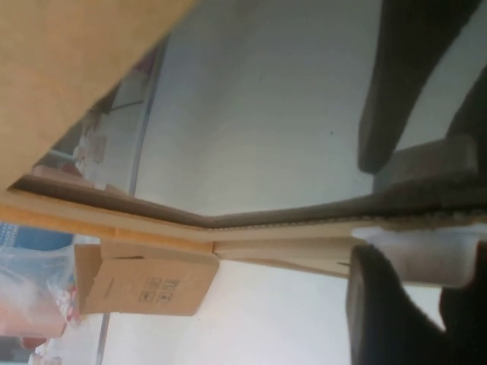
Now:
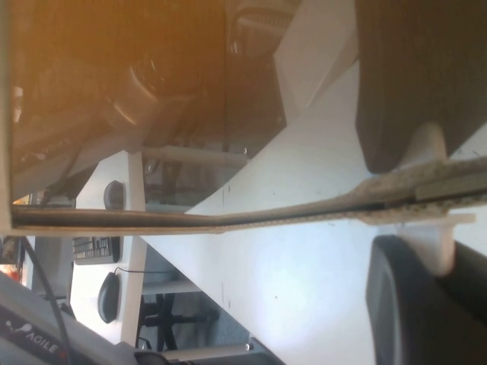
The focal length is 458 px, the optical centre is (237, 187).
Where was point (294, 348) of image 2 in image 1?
out of view
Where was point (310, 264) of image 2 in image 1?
out of view
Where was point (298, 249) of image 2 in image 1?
out of view
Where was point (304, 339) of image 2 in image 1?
out of view
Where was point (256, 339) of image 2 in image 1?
out of view
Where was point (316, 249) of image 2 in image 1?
out of view
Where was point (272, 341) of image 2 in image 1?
out of view
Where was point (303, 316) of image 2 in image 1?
out of view
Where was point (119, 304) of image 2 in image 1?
out of view
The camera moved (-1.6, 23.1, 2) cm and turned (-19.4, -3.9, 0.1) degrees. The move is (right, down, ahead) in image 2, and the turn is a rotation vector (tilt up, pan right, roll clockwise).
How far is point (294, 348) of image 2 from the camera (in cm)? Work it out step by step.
Match in image 1: out of view, so can't triangulate
Depth by eye ≈ 41.7 cm
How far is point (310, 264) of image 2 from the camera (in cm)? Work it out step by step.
Match in image 1: out of view, so can't triangulate
Depth by eye ≈ 40.3 cm
